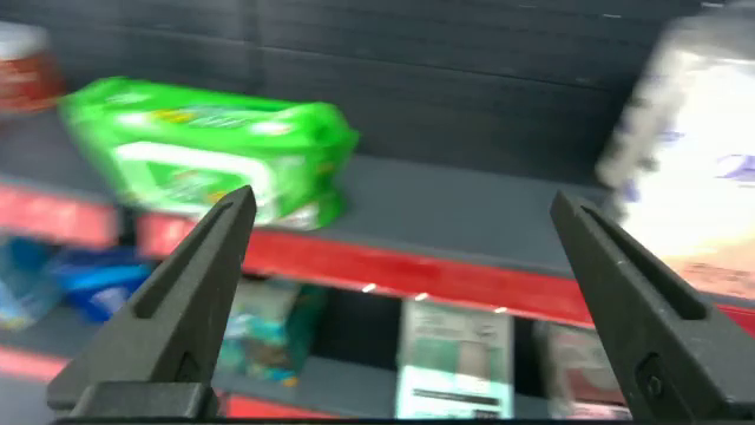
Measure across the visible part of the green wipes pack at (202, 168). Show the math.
True size ~ 10.9 cm
Opposite edges: (196, 218), (212, 91)
Apparent size = sqrt((212 - 196)**2 + (218 - 91)**2) = 128 px
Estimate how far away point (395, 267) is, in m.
0.34
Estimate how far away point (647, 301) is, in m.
0.08
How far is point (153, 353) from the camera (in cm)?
7.1
